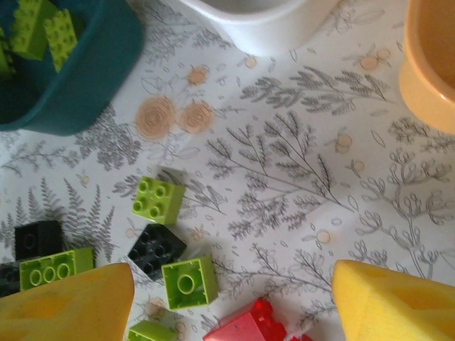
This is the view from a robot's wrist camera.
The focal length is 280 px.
To grasp the lime brick located at x=157, y=204, what opening width is needed?
a) 0.3 in
b) 0.7 in
c) 1.4 in
d) 3.0 in
Answer:
c
I'd like the distance from the camera to the dark teal plastic tray located at x=43, y=101.
a) 8.1 in
b) 3.3 in
c) 5.2 in
d) 2.1 in
Answer:
a
Could you figure out which of the lime brick located at x=157, y=204 and the white plastic tray located at x=264, y=28 is farther away?
a) the lime brick
b) the white plastic tray
Answer:
a
